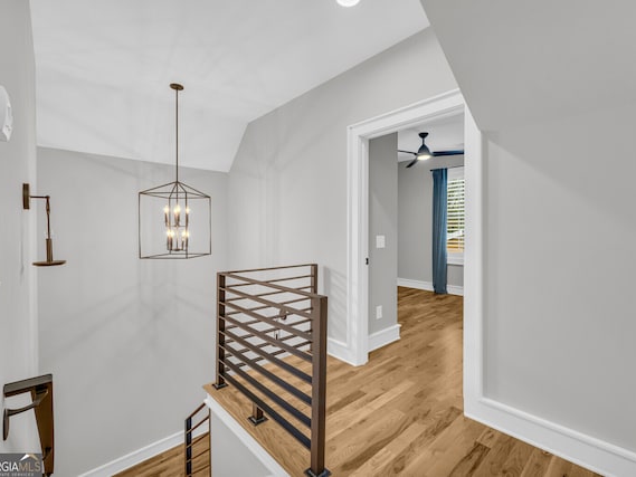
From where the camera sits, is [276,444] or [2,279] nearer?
[2,279]

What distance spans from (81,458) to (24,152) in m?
3.57

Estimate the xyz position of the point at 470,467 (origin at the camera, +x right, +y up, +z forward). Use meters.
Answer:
(0.72, -1.08, 1.46)

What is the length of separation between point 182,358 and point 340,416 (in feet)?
10.3

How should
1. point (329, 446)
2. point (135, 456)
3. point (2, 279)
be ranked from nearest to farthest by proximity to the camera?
1. point (2, 279)
2. point (329, 446)
3. point (135, 456)

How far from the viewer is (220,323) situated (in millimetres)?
2198

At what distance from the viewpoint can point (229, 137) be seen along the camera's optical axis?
4.16 metres

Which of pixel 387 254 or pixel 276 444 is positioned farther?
pixel 387 254

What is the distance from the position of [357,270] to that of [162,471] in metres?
3.28

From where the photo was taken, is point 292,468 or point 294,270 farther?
point 294,270

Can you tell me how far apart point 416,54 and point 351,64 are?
61cm

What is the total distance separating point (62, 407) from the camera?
3447 millimetres

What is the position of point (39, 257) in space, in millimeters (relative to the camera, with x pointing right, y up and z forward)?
(-2899, -197, 3378)

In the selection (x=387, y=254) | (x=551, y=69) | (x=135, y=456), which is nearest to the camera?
(x=551, y=69)

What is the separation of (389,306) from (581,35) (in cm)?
242

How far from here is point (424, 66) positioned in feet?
6.91

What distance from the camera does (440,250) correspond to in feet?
18.2

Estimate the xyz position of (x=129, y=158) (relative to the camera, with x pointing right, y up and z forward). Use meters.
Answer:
(-2.29, 0.98, 3.89)

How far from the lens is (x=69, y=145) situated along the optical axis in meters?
3.47

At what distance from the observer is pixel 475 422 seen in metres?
1.76

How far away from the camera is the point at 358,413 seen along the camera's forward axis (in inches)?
74.8

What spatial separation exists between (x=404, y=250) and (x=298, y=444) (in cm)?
501

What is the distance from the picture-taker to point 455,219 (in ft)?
18.7
